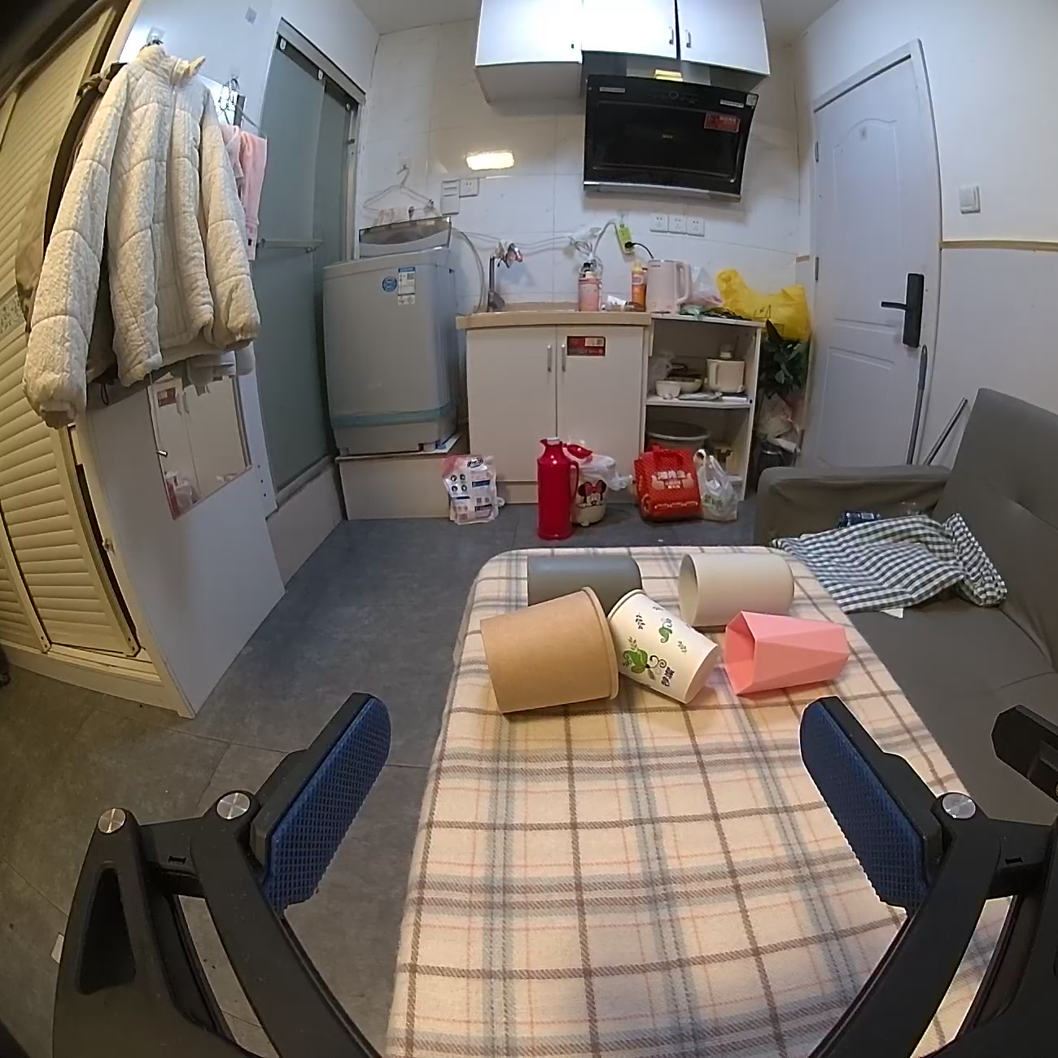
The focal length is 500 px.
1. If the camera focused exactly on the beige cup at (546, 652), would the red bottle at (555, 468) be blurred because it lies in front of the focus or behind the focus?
Behind the focus.
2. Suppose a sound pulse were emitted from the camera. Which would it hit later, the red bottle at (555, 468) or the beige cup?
The red bottle.
